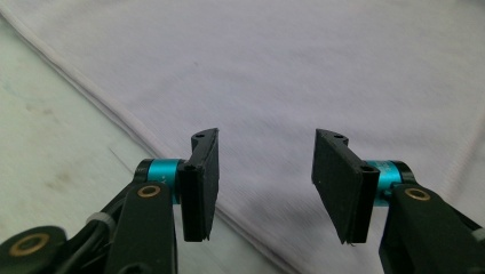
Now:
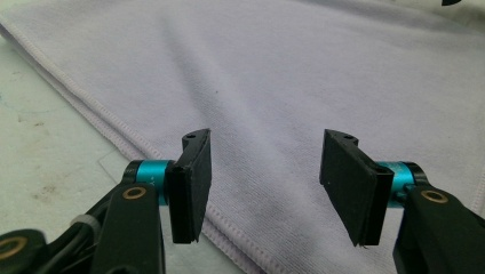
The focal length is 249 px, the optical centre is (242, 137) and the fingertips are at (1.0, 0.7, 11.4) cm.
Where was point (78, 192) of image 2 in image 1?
[91, 180]
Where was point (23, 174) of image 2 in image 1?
[35, 163]
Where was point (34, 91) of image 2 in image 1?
[40, 78]
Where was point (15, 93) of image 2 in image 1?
[21, 80]
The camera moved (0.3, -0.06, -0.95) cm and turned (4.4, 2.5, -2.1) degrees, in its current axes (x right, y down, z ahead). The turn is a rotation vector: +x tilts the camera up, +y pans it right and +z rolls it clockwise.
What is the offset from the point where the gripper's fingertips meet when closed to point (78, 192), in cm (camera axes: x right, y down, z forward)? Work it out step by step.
Match in image 1: (91, 180)
Lens distortion: small
Without the rotation = (91, 180) rotated by (-4.4, -2.5, 2.1) degrees = (71, 195)
Disparity in x = 71 - 78 = -7 px, too small to triangulate
Estimated depth ≈ 13.7 cm
Right of the camera = (x - centre x) * depth / focal length = (78 - 242) * 13.7 / 249 = -9.0 cm
Down from the camera = (y - centre y) * depth / focal length = (192 - 137) * 13.7 / 249 = 3.0 cm
Offset = (right, down, depth) - fingertips = (-9.0, 3.0, 13.7) - (1.0, 0.7, 11.4) = (-10.0, 2.3, 2.3) cm
If I closed now, would that point be between the fingertips? no
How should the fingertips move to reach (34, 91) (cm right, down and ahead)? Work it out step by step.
Match in image 1: (40, 78)
Lens distortion: small
Without the rotation = (40, 78) rotated by (-4.4, -2.5, 2.1) degrees = (27, 88)
Disparity in x = 27 - 34 = -7 px, too small to triangulate
Estimated depth ≈ 18.2 cm
Right of the camera ≈ -15.4 cm
Down from the camera ≈ -3.4 cm
Offset = (right, down, depth) - fingertips = (-15.4, -3.4, 18.2) - (1.0, 0.7, 11.4) = (-16.4, -4.1, 6.8) cm
If I closed now, would that point be between the fingertips? no
